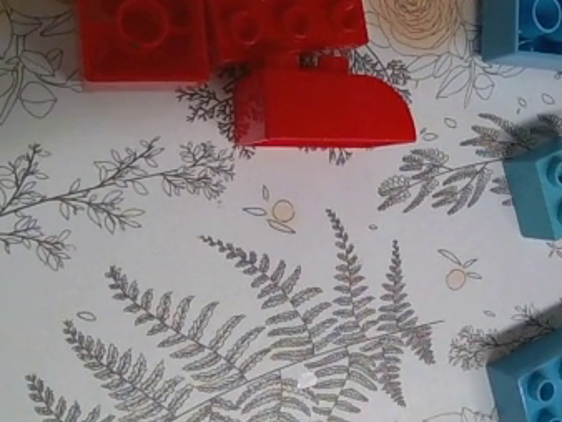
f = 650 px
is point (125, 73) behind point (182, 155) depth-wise no
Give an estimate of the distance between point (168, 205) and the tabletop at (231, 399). Going straight from point (168, 205) to the tabletop at (231, 399) covers 6.6 centimeters.
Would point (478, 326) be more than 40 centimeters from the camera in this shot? no
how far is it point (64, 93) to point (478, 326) The vector from point (64, 93) to point (478, 326) has a length of 16.5 centimeters.
